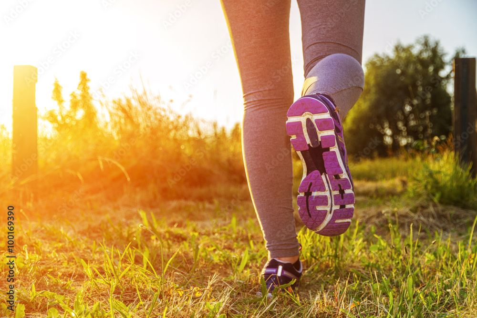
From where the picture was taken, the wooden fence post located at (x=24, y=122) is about 3.366 m away.
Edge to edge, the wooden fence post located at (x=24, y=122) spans 0.183 m.
